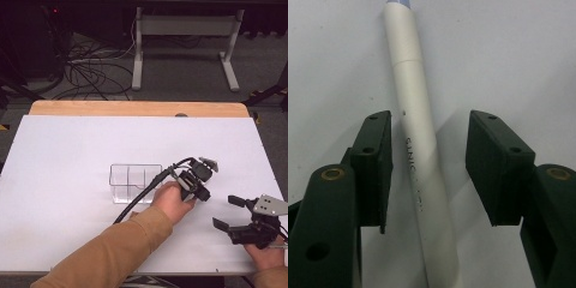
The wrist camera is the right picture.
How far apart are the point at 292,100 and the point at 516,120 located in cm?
10.0

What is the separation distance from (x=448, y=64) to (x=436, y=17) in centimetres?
2.3

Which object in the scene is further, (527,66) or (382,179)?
(527,66)

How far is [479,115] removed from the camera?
9.5 centimetres

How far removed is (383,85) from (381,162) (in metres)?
0.05

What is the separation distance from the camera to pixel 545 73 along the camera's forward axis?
12.2cm

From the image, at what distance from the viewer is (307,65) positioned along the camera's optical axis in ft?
0.37

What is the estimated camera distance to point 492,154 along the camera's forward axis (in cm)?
8.1

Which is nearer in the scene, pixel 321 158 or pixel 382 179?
pixel 382 179

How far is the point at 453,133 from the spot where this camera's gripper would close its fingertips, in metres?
0.01

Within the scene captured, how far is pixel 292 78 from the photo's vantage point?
111 millimetres

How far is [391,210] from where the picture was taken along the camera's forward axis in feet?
0.36

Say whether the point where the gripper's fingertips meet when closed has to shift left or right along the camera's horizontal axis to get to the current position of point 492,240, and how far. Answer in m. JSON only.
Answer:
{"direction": "right", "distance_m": 0.024}

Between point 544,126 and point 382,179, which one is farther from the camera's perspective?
point 544,126

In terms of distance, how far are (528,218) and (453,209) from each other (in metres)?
0.04

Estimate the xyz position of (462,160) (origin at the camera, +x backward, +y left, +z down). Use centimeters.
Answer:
(-11.5, -1.3, 0.7)

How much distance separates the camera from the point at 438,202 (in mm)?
100

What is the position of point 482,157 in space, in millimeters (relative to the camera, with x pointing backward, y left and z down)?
(-88, -17, 5)

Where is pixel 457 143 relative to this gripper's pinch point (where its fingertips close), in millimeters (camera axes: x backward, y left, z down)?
(-3, -10, -2)

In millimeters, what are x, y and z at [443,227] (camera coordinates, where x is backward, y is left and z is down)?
(-99, -4, 32)

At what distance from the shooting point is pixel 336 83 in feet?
0.37

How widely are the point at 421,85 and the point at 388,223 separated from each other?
0.06m

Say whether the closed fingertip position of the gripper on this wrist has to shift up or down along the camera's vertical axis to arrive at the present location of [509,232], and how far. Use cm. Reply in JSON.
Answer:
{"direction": "down", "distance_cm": 3.6}

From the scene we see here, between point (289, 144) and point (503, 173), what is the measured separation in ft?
0.29

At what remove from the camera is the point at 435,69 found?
11.7cm
